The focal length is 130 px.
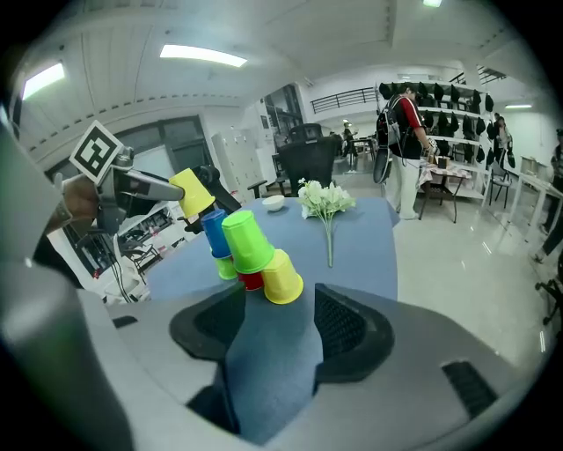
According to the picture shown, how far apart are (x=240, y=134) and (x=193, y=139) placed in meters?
1.150

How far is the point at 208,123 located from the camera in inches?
98.78

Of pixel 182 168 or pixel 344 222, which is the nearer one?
pixel 344 222

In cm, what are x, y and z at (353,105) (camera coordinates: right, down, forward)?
(305.5, -494.0, 416.8)

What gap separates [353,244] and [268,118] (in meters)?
5.156

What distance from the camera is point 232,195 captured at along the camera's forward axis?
2.883 m

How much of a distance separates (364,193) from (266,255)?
8.500ft

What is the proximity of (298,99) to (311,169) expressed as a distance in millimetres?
6677

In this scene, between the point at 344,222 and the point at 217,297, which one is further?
the point at 344,222

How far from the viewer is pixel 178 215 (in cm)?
207.3

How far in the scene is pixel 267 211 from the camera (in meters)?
0.599

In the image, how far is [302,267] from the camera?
277mm

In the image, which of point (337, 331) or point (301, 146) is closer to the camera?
point (337, 331)

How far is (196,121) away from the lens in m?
2.489

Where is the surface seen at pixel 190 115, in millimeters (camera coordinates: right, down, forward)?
(-2198, -2545, 2321)

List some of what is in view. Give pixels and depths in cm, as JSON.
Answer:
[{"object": "yellow cup", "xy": [281, 276], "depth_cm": 19.8}, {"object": "blue cup", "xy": [215, 233], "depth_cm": 23.0}, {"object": "green cup", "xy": [246, 240], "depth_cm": 17.9}]

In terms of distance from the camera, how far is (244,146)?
113.93 inches

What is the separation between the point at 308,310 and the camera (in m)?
0.190
